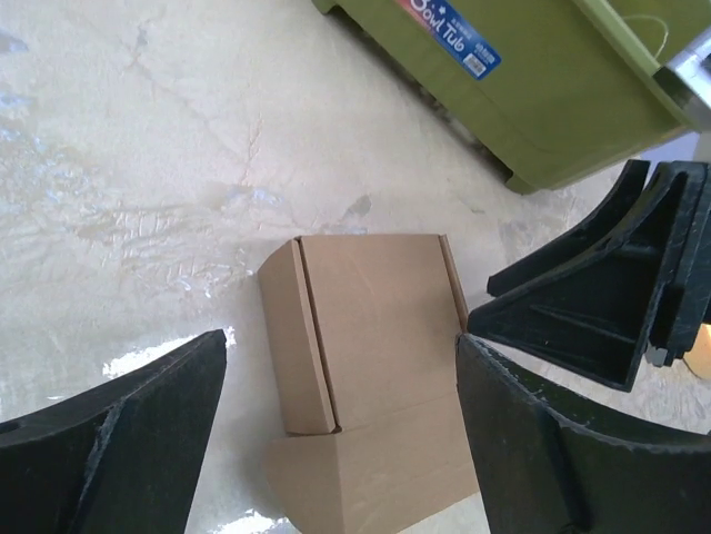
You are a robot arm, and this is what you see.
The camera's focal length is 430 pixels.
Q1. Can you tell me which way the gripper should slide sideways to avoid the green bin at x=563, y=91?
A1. Left.

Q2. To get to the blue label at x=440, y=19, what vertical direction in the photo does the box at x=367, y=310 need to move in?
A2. Up.

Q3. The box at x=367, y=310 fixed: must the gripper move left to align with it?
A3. No.

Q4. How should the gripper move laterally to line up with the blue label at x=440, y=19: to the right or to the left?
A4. Right.

